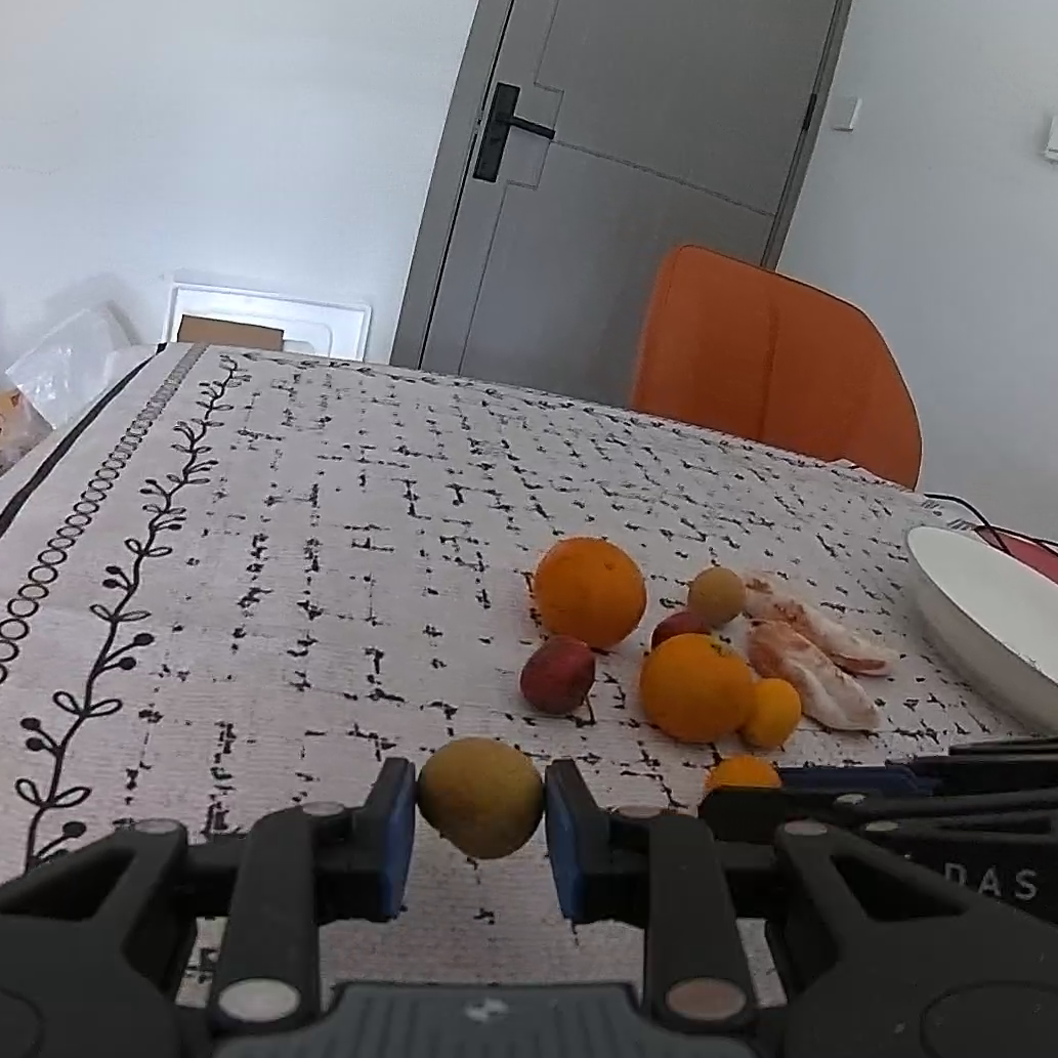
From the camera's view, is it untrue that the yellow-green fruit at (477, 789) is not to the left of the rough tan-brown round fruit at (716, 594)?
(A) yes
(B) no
A
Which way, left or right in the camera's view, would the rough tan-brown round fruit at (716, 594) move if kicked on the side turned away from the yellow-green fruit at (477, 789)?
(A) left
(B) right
A
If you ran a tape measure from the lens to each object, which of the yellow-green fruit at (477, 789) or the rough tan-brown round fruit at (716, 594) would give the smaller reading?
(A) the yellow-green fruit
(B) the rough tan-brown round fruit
A
